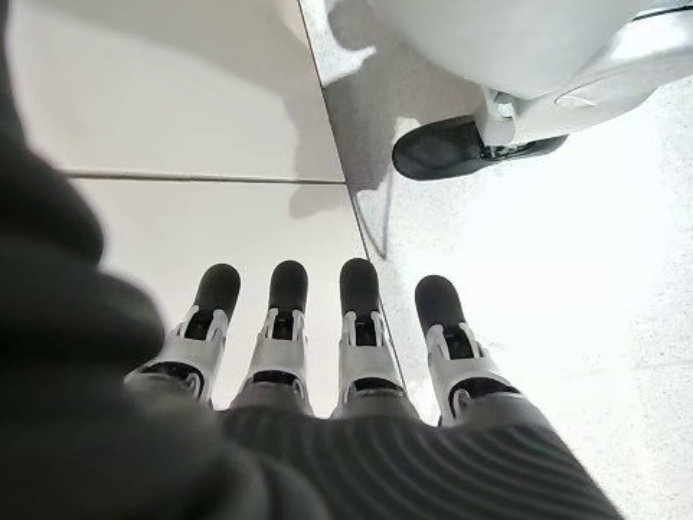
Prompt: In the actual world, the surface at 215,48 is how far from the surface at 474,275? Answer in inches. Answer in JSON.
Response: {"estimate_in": 15.2}

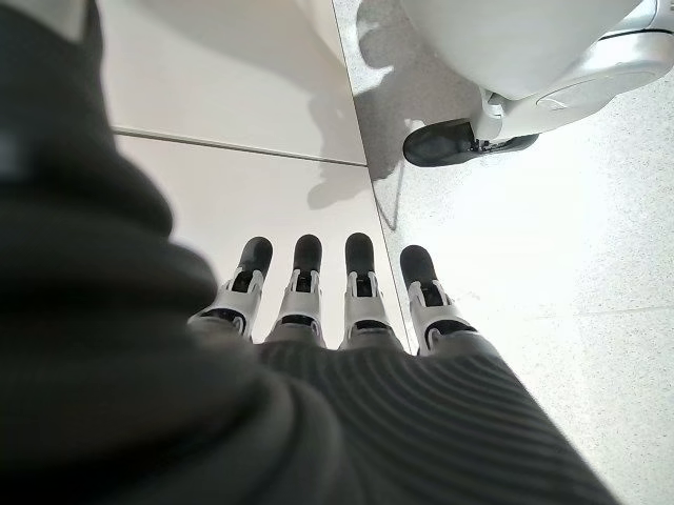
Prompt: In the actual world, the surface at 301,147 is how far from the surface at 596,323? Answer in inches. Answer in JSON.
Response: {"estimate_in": 19.1}

